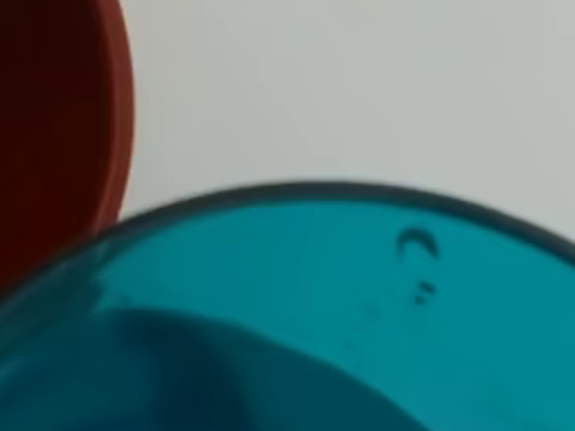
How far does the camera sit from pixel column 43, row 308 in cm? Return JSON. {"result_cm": 11.1}
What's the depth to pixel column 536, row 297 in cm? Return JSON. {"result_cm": 11.9}
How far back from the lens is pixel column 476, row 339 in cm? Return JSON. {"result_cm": 12.6}
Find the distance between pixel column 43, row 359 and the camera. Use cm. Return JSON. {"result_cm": 11.6}
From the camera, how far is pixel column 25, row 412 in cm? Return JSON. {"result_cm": 11.8}
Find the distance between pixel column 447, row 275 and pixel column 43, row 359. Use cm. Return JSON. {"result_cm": 3.7}
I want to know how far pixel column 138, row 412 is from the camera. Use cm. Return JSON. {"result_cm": 13.0}
